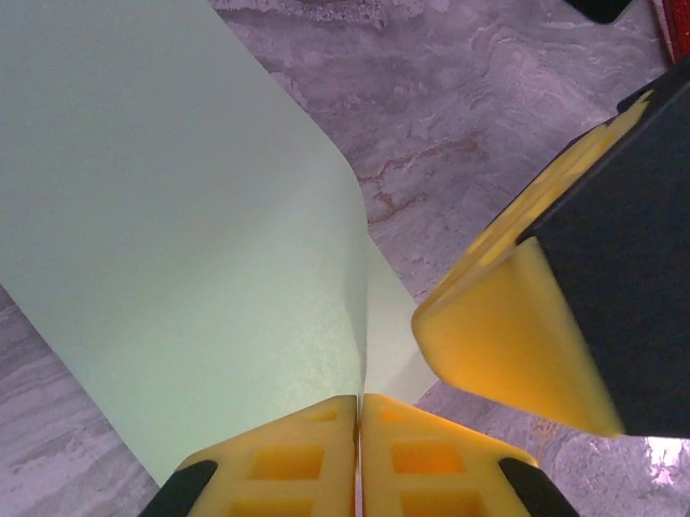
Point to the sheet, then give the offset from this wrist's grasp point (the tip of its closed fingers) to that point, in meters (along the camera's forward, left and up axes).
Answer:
(183, 215), offset (0.039, 0.053, 0.048)

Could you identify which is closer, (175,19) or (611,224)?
(611,224)

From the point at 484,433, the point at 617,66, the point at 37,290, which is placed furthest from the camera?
the point at 617,66

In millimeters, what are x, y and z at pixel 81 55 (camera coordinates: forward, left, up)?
(129, 83, 63)

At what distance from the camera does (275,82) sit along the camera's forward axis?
152mm

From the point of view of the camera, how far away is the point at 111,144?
12.8 cm

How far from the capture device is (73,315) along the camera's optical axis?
0.12 meters

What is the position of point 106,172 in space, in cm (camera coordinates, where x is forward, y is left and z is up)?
(12.6, 7.3, 2.6)

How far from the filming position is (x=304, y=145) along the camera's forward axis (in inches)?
5.97

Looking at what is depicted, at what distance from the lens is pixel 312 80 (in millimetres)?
158

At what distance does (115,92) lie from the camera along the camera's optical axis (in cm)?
13.1

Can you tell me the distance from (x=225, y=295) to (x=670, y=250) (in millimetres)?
112

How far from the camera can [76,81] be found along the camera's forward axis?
5.00 inches

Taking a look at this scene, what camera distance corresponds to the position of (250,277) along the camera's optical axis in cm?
13.6

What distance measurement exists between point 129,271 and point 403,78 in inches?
5.03

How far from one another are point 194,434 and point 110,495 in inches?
0.98

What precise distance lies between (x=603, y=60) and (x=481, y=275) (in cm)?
21.9

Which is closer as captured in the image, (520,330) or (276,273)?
(520,330)
